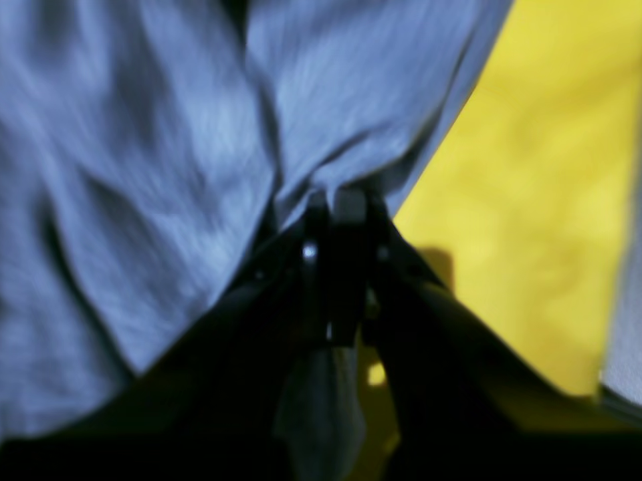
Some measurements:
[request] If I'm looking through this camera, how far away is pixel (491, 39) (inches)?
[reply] Approximately 5.8 in.
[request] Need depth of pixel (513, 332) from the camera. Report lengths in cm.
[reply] Approximately 13.5 cm.
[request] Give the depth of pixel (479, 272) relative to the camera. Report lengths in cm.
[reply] Approximately 13.8 cm.
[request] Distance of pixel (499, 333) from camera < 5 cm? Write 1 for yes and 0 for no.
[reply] 0
